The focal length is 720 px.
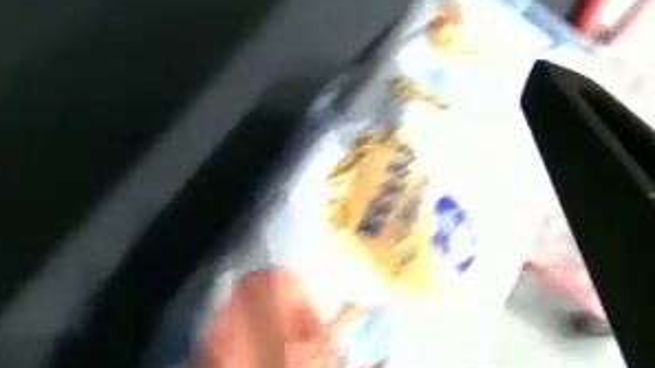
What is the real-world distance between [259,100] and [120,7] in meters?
0.086

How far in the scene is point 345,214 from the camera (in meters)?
0.219

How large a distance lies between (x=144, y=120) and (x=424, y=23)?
0.449 ft

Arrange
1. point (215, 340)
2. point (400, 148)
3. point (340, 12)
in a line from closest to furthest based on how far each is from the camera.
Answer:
1. point (215, 340)
2. point (400, 148)
3. point (340, 12)

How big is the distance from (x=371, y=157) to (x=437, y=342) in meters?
0.057

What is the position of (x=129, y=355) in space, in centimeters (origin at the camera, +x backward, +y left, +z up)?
(-27.9, 7.7, -6.6)

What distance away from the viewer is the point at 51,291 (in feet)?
0.916

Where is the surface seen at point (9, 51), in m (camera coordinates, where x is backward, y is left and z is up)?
(-0.317, 0.148, 0.061)

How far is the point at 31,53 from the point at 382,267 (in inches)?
8.09

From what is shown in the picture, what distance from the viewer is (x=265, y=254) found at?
20.4 cm

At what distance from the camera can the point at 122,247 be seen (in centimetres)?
29.8

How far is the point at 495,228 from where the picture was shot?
23.3 centimetres

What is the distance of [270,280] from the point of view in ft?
0.659

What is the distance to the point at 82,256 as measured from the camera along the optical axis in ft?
0.951

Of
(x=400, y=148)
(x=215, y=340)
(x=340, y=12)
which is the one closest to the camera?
(x=215, y=340)

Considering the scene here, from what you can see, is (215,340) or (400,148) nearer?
(215,340)

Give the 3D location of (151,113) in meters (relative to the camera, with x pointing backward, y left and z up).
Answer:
(-0.332, 0.083, 0.033)

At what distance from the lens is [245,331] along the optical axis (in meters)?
0.192

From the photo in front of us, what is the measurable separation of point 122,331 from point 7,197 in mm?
74

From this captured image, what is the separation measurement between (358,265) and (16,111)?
18.3 cm

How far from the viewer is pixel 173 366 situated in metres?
0.191
